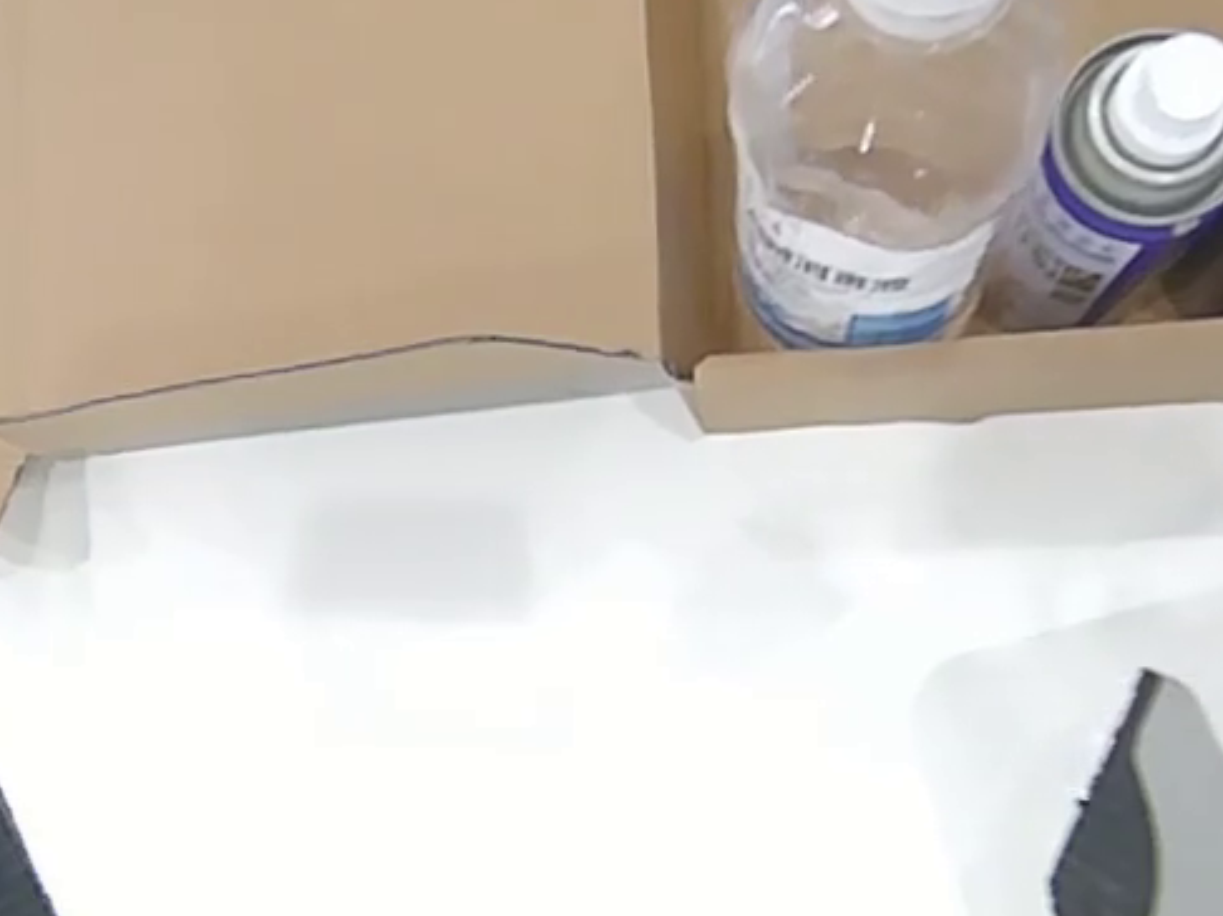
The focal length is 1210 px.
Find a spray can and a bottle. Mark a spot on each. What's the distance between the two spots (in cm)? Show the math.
Spray can: pixel (1153, 132), depth: about 24.3 cm
Bottle: pixel (897, 59), depth: about 20.4 cm
Gap across the image: about 6.4 cm
Depth gap = 24.3 - 20.4 = 3.9 cm
Total distance = sqrt(gap across the image^2 + depth gap^2) = sqrt(6.4^2 + 3.9^2) = 7.5 cm
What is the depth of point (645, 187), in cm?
30.2
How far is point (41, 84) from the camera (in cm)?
37.7
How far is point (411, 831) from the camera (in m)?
0.38
